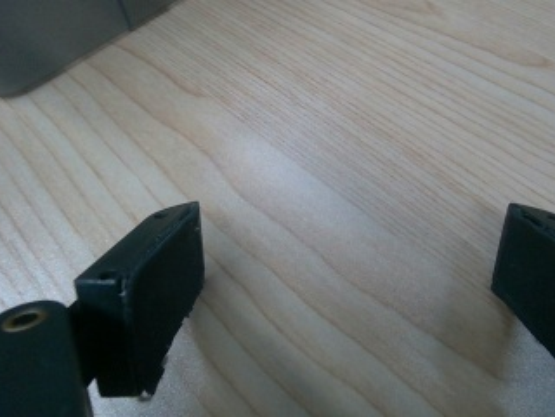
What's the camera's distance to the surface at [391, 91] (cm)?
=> ~15.8 cm
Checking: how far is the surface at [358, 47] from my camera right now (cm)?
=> ~17.3 cm
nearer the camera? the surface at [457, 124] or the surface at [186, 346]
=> the surface at [186, 346]
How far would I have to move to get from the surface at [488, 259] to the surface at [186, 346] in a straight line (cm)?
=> ~10.0 cm
